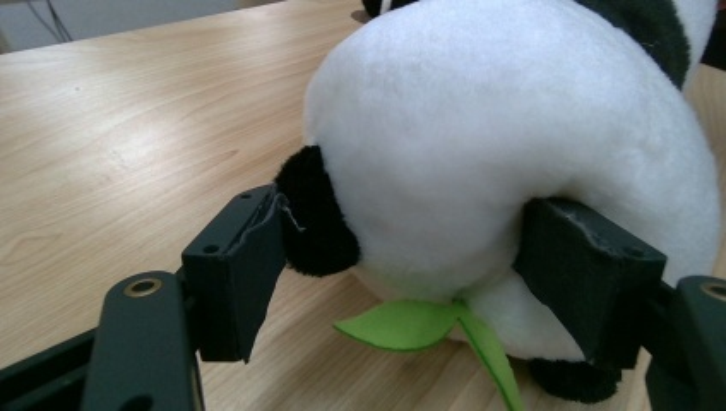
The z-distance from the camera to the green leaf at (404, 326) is 11.3 cm.
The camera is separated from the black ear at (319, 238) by 10.3 cm.
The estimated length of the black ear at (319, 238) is 3.6 cm.
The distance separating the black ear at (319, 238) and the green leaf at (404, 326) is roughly 3.8 cm.
